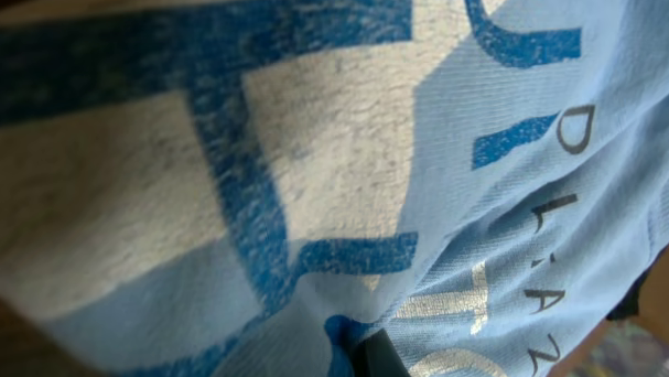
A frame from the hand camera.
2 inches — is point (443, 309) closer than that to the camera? No
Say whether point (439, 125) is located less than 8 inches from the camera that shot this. Yes
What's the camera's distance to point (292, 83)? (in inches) Around 2.5 inches
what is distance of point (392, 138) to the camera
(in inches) Around 3.1 inches
